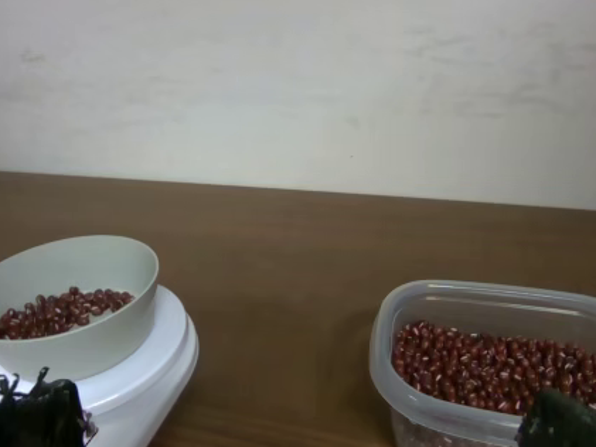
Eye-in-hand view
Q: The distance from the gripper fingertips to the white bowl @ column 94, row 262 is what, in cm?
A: 30.2 centimetres
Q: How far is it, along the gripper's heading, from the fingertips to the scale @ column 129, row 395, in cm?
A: 14.2 centimetres
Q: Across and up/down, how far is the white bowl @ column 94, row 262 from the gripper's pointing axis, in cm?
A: 16.5 centimetres to the left, 8.9 centimetres down
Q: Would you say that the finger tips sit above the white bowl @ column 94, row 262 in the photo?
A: no
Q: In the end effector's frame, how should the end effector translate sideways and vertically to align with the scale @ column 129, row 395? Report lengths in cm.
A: 11.0 centimetres to the left, 13.1 centimetres down
